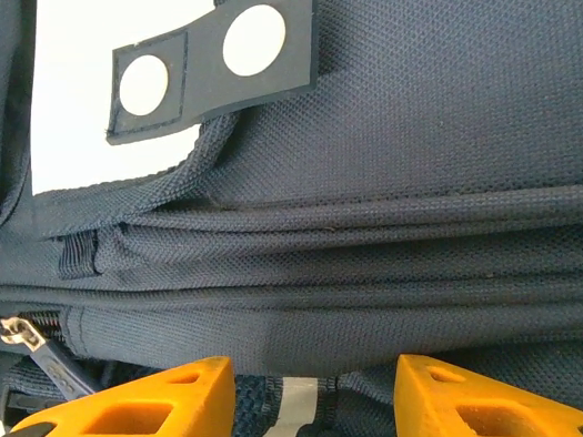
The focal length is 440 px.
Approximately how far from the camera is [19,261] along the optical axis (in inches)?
5.57

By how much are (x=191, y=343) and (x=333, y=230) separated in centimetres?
5.1

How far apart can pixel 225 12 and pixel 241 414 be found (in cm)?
9.7

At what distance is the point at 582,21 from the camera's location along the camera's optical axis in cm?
6.5

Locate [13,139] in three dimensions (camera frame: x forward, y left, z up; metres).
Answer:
(0.147, 0.091, 0.026)

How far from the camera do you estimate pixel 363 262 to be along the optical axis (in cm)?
8.9

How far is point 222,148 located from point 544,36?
6.5 centimetres

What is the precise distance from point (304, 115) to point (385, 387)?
0.208ft

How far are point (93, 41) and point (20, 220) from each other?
62mm

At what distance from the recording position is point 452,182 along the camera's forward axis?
0.075m

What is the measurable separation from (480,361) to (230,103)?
0.241 ft

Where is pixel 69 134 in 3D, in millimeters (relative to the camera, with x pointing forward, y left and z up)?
(123, 61, 23)

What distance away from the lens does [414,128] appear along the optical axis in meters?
0.078

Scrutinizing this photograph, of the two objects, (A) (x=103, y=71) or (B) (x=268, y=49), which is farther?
(A) (x=103, y=71)

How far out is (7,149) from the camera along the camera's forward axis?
147mm

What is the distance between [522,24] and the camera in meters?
0.069

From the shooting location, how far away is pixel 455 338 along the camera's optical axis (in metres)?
0.082

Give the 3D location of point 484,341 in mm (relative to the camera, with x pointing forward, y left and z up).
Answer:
(81, -37, -24)

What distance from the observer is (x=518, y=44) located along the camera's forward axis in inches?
2.71

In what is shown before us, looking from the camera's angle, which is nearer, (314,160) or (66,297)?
(314,160)
